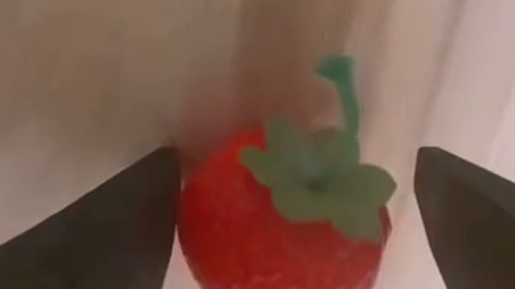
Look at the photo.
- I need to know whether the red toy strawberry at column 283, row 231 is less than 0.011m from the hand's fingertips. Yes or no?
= No.
